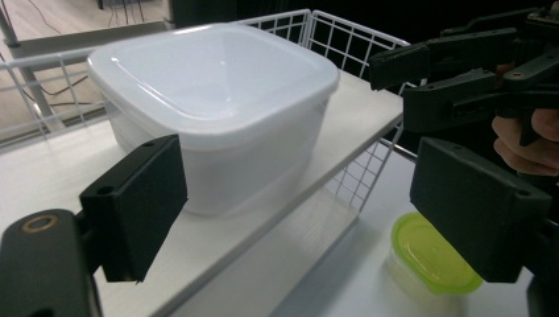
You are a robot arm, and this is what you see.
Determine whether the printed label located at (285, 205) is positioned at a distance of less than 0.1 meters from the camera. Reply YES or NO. I don't see a printed label.
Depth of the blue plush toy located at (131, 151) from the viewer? No blue plush toy in view, so I can't say.
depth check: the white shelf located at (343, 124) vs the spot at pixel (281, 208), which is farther The white shelf located at (343, 124)
